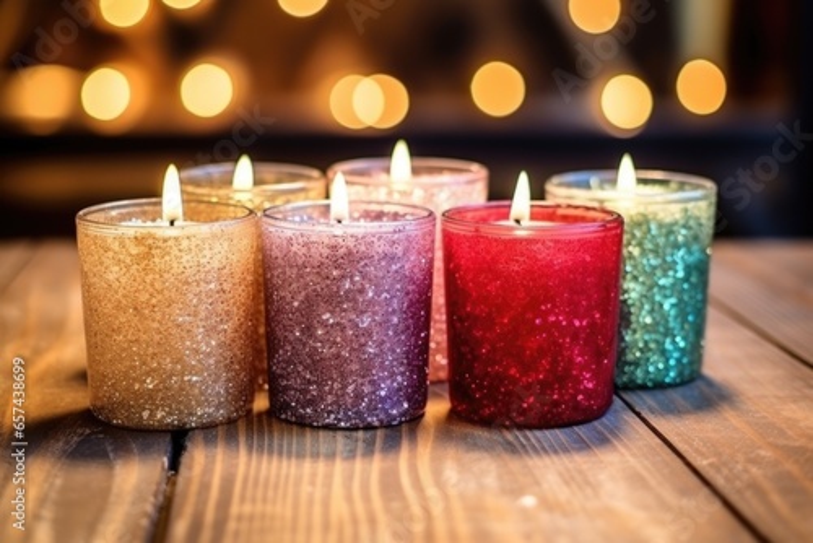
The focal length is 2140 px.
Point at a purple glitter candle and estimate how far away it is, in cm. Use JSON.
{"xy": [348, 312], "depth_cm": 77.4}
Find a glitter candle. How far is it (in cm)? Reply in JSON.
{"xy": [423, 192], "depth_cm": 85.6}
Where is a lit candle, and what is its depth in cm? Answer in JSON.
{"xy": [168, 311], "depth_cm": 77.7}
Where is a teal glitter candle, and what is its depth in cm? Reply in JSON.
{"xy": [656, 267], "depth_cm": 83.9}
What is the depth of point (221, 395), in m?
0.789
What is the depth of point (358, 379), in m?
0.780
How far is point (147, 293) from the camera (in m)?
0.776
